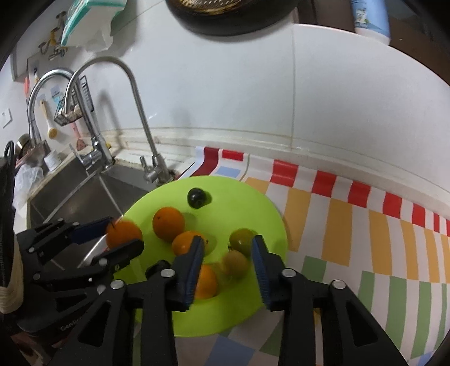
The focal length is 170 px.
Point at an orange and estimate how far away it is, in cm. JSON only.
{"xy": [168, 221], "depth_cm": 18.5}
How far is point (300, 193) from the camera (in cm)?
24.7
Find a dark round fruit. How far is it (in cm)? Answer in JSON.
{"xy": [197, 197], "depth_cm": 22.7}
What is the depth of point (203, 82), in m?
0.254
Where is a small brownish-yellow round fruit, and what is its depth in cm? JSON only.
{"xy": [235, 265], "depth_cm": 15.0}
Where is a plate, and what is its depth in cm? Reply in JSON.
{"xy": [236, 206], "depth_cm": 22.5}
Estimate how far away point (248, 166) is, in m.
0.297
